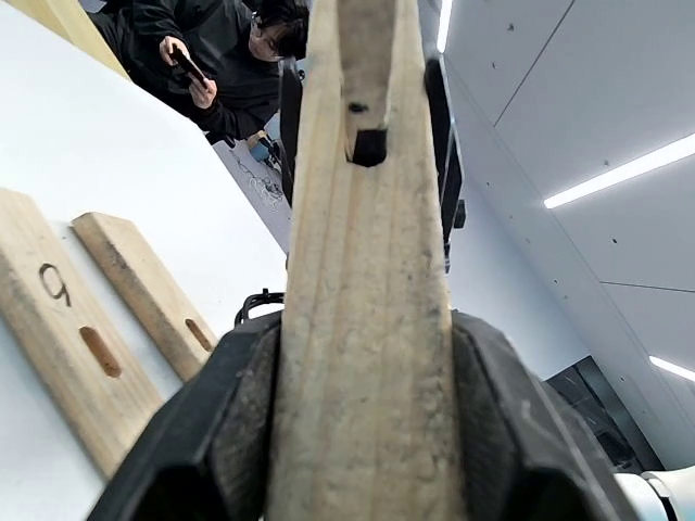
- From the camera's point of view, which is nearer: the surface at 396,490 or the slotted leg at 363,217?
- The surface at 396,490
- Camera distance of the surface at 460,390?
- 0.070 metres
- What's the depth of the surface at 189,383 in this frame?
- 0.063 metres
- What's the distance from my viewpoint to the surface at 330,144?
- 0.097 metres
